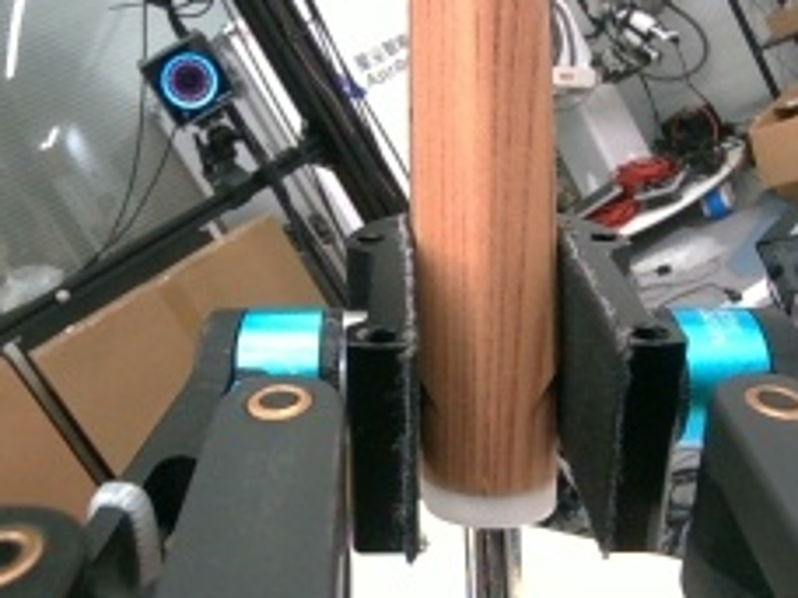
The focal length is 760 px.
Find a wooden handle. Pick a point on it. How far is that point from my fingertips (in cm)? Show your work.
Where the fingertips would meet: at (463, 297), depth ≈ 11.2 cm
Wooden handle: at (481, 54), depth ≈ 9.3 cm
Forward = object depth − fingertip depth = 9.3 − 11.2 = -1.9 cm
Right of the fingertips ≈ 0.1 cm
Down from the fingertips ≈ -3.1 cm
Distance = √(forward² + right² + down²) = √((-1.9)² + 0.1² + (-3.1)²) = 3.6 cm
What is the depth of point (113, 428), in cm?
195.7
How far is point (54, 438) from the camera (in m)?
1.888
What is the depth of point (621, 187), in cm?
297.8
